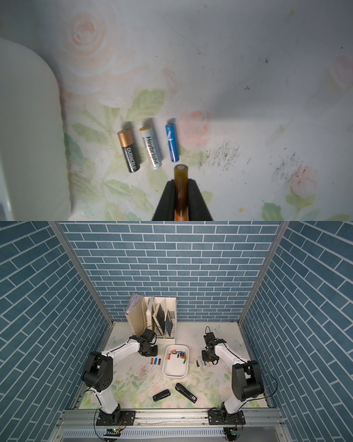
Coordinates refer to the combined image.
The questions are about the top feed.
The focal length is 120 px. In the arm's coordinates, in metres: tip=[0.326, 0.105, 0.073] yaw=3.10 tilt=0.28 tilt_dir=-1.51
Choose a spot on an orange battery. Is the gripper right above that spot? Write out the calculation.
Orange battery: pixel (181, 172)
Where the gripper would land: (178, 184)
Error right in the image ≈ 0.002 m
Error up in the image ≈ 0.014 m
Image right, in the arm's axes = (cos(yaw), sin(yaw)) = (cos(3.10), sin(3.10)) = (-0.999, 0.042)
Image up, in the arm's axes = (-sin(yaw), cos(yaw)) = (-0.042, -0.999)
Move = error right × image right + error up × image up = 0.002 × (-0.999, 0.042) + 0.014 × (-0.042, -0.999) = (-0.003, -0.014) m
New position = tip + move = (0.326, 0.105) + (-0.003, -0.014) = (0.323, 0.091) m
Length of the move = √((-0.003)² + (-0.014)²) = 0.014 m
Lined up (within 0.02 m)? 0.014 < 0.02, so yes
